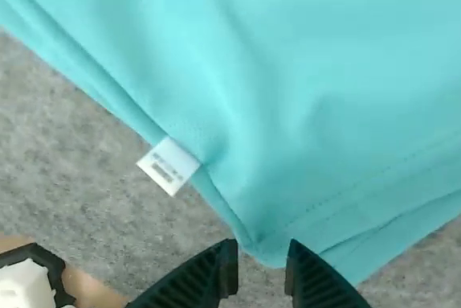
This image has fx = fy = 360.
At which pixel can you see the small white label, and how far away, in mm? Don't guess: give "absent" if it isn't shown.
(x=168, y=166), 134 mm
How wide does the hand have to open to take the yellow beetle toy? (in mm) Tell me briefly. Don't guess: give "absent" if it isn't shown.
absent
